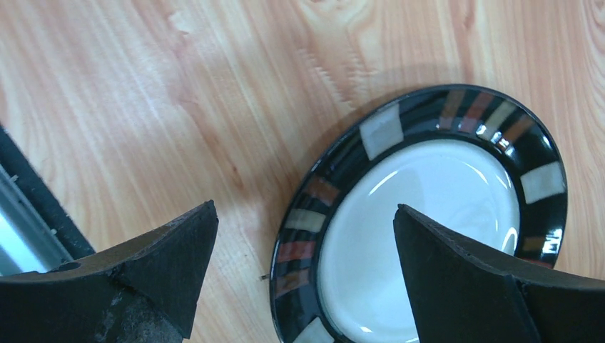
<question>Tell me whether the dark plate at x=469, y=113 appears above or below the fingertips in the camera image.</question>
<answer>Above</answer>
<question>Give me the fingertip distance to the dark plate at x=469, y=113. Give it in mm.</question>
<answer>About 119mm</answer>
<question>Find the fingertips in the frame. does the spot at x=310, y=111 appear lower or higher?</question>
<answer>Higher</answer>
